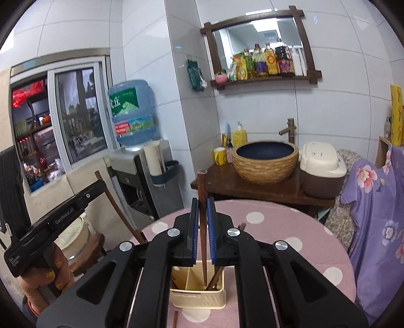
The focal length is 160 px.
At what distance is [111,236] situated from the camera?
926 millimetres

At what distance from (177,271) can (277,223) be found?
38.9 cm

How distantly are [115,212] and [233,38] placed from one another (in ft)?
5.01

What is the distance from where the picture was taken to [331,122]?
2.359 feet

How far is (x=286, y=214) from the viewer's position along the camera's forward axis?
0.52m

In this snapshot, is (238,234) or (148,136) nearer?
(238,234)

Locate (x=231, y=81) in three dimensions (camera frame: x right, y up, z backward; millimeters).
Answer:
(189, 531, -905)

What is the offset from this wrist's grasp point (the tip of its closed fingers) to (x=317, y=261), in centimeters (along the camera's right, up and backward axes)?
(33.3, -25.0, -15.6)

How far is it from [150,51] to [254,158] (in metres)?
0.96

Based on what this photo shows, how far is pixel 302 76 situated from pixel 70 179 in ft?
5.00

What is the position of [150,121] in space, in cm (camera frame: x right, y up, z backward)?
(-30.7, 24.6, -86.7)

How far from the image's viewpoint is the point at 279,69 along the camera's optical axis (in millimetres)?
705

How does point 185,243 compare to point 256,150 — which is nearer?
point 185,243

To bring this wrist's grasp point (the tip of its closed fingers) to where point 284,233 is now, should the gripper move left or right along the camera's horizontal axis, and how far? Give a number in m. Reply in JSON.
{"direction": "right", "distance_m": 0.275}

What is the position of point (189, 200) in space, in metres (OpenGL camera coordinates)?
(-0.094, -0.266, -1.084)

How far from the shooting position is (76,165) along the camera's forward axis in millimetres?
753

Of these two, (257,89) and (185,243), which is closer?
(185,243)

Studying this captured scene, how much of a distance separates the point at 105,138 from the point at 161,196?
563 millimetres

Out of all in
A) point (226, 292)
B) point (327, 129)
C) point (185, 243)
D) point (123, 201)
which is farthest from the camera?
point (123, 201)

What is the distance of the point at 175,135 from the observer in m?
0.92

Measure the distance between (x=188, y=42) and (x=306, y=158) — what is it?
968 mm

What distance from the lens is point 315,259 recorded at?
295mm

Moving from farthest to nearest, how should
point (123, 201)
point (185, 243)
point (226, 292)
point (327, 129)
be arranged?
1. point (123, 201)
2. point (327, 129)
3. point (226, 292)
4. point (185, 243)

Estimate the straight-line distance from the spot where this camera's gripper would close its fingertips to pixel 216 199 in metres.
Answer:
0.78

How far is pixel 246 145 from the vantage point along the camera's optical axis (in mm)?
948

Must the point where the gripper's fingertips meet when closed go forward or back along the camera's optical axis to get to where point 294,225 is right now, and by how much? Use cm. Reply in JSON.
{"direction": "forward", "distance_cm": 32.4}

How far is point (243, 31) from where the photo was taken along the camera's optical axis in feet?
2.52
